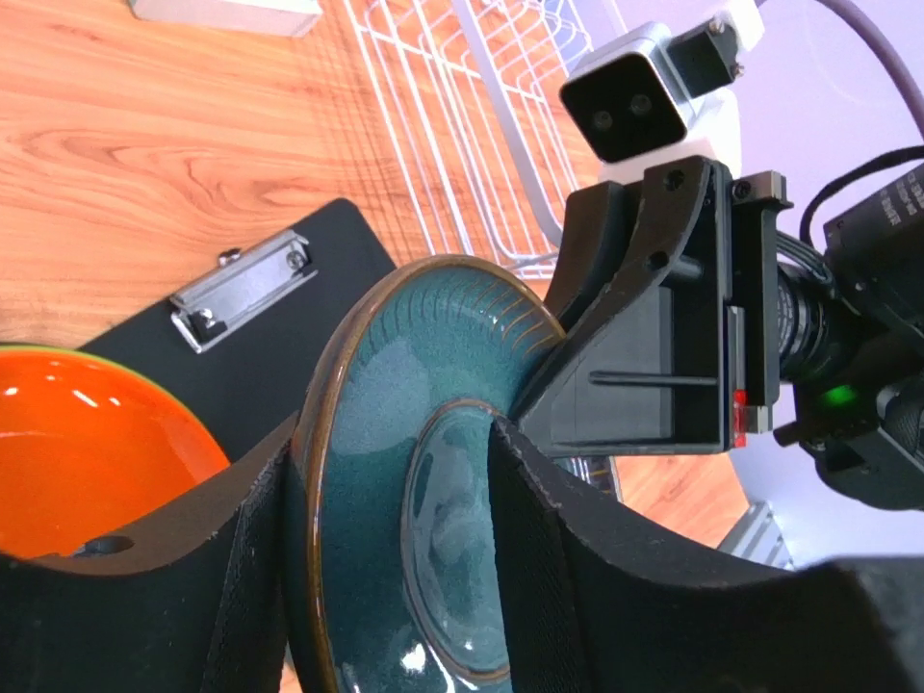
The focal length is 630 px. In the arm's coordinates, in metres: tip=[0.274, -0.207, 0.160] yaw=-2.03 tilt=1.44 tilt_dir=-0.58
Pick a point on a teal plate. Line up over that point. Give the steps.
Teal plate: at (447, 335)
Spot straight below the gripper: (399, 431)
Error right in the image ≈ 0.003 m
Error up in the image ≈ 0.021 m
Image right, in the arm's axes = (cos(yaw), sin(yaw)) = (cos(-2.03), sin(-2.03)) = (-0.443, -0.896)
Image up, in the arm's axes = (-sin(yaw), cos(yaw)) = (0.896, -0.443)
Move = error right · image right + error up · image up = 0.003 · (-0.443, -0.896) + 0.021 · (0.896, -0.443) = (0.017, -0.012) m
Goal = tip + move = (0.274, -0.207) + (0.017, -0.012) = (0.291, -0.219) m
Length of the move = √(0.017² + (-0.012)²) = 0.021 m
Lined up before the move (within 0.02 m)? 0.021 ≥ 0.02, so no
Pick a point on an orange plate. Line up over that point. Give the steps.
Orange plate: at (14, 446)
Spot straight below the gripper: (399, 431)
Error right in the image ≈ -0.058 m
Error up in the image ≈ 0.020 m (measured parallel to the ground, though from here the point appears below the landing spot)
Image right, in the arm's axes = (cos(yaw), sin(yaw)) = (cos(-2.03), sin(-2.03)) = (-0.443, -0.896)
Image up, in the arm's axes = (-sin(yaw), cos(yaw)) = (0.896, -0.443)
Move = error right · image right + error up · image up = -0.058 · (-0.443, -0.896) + 0.020 · (0.896, -0.443) = (0.044, 0.043) m
Goal = tip + move = (0.274, -0.207) + (0.044, 0.043) = (0.318, -0.164) m
Length of the move = √(0.044² + 0.043²) = 0.062 m
Lined up before the move (within 0.02 m)? 0.062 ≥ 0.02, so no
